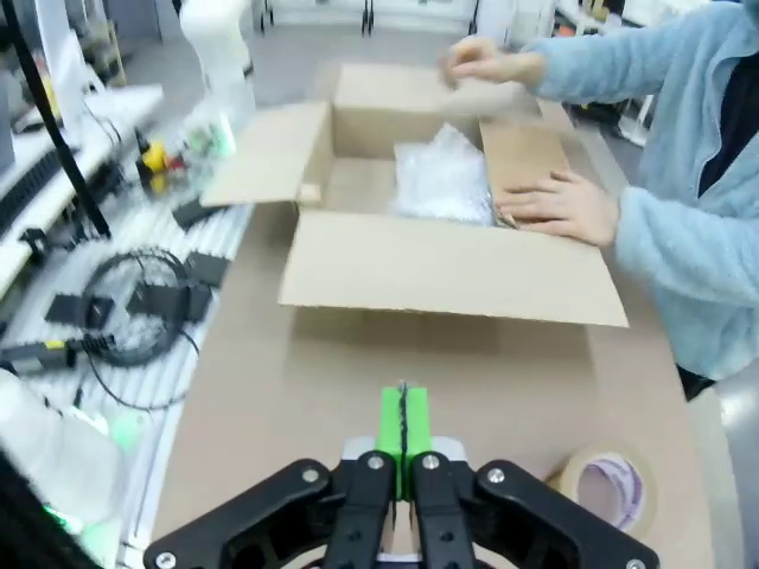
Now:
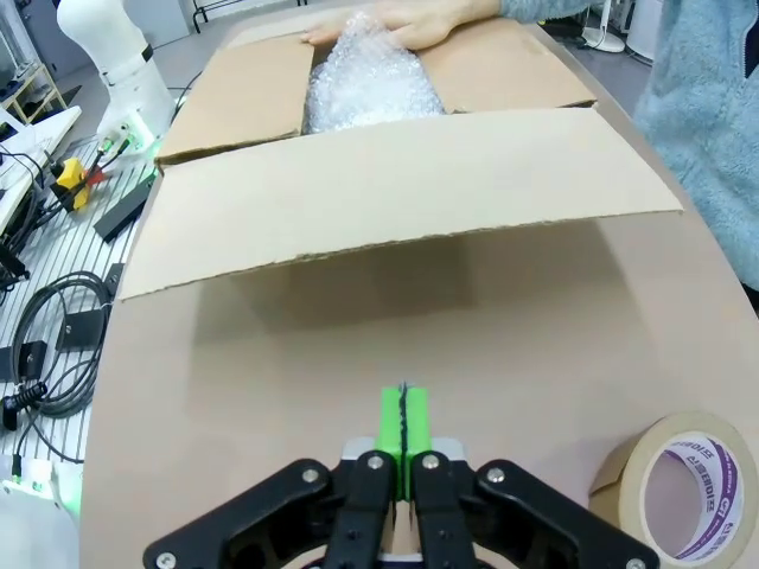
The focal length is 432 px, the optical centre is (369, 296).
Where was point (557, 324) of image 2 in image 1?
[545, 373]
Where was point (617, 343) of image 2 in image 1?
[580, 393]
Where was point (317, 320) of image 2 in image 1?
[389, 338]
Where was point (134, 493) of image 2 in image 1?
[231, 434]
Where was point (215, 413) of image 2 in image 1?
[308, 386]
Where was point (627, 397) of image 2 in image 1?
[580, 427]
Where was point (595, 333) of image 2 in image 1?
[568, 384]
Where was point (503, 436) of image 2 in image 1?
[499, 434]
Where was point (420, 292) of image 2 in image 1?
[461, 334]
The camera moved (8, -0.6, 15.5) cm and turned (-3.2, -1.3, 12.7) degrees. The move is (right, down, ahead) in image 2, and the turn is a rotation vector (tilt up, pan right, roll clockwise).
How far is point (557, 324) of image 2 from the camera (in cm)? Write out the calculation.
Same point in image 1: (545, 373)
Lens distortion: too large to triangulate
Depth by eye ≈ 28.3 cm
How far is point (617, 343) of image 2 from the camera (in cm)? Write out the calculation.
Same point in image 1: (580, 393)
Lens distortion: too large to triangulate
Depth by eye ≈ 26.4 cm
